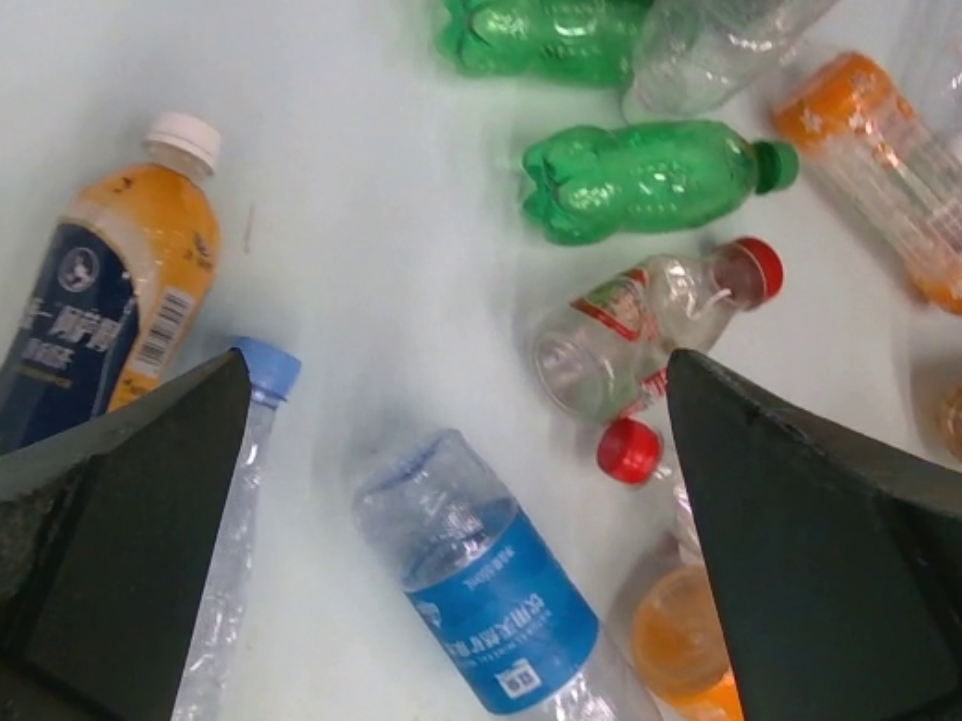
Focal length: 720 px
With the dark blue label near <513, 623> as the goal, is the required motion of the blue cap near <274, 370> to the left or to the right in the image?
Right.

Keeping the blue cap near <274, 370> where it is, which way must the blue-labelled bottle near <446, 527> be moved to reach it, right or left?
Left.

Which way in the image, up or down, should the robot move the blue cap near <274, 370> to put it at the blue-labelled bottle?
Down.

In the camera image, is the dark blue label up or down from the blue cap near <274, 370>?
Down.

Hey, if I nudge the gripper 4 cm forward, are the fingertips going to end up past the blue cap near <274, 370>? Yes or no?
No.

